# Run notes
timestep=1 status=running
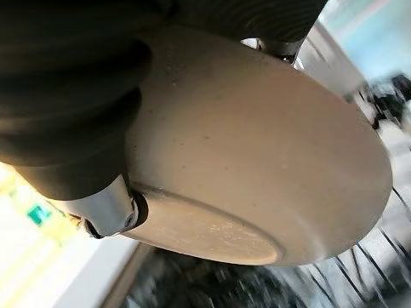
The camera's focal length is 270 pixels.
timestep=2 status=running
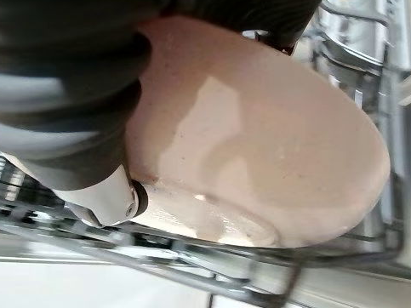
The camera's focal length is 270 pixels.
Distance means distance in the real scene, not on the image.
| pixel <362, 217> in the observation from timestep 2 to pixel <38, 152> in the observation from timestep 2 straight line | 6.2 inches |
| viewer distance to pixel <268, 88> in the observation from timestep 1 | 3.5 inches |
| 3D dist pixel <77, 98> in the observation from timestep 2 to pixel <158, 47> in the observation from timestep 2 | 1.3 inches |
